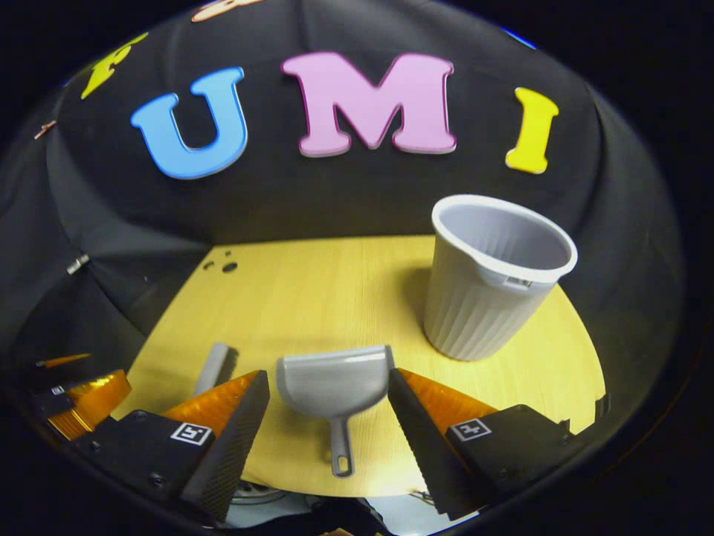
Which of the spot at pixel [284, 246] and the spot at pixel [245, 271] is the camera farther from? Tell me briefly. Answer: Farther: the spot at pixel [284, 246]
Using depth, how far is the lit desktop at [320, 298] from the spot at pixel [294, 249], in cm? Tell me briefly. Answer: Close to 22.3 cm.
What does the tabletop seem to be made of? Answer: It seems to be made of light wood.
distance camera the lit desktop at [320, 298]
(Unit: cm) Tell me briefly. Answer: Approximately 49.8 cm.
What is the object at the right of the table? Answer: It is a grey bin.
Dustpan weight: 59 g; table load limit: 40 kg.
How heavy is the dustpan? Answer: 59 g
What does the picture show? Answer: A gripper's two jaws reach over a light wooden table with a grey dustpan and a grey bin, in front of a black cloth with colourful letters.
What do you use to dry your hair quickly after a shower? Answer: A hair dryer
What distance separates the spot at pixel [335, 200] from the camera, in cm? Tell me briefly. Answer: That's 55.6 cm.
